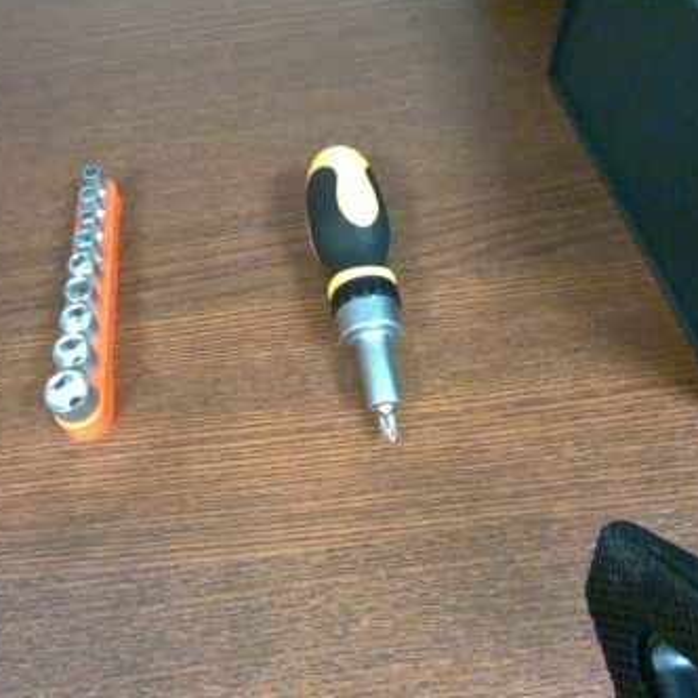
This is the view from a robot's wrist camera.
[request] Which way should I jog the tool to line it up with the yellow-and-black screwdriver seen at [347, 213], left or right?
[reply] Right
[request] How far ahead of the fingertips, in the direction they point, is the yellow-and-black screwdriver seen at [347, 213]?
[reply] Around 16.8 cm
